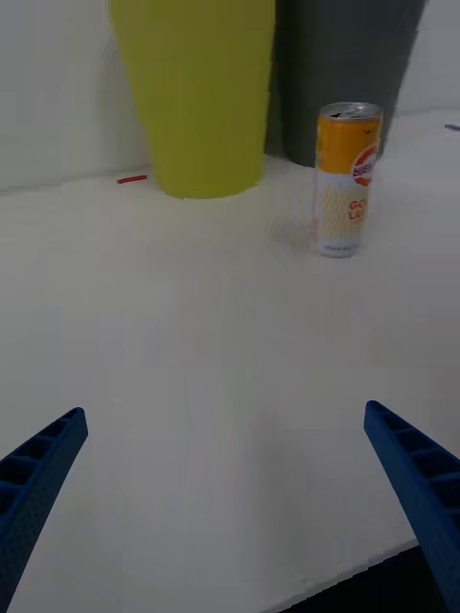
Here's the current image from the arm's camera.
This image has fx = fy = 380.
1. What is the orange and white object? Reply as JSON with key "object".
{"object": "drink can"}
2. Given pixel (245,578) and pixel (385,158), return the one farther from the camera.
pixel (385,158)
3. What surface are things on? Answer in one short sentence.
They are on a plain white surface.
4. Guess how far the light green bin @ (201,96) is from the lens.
16.5 inches
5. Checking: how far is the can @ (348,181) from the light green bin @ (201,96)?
8.2 inches
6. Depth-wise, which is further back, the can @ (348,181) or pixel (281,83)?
pixel (281,83)
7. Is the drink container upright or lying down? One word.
Upright
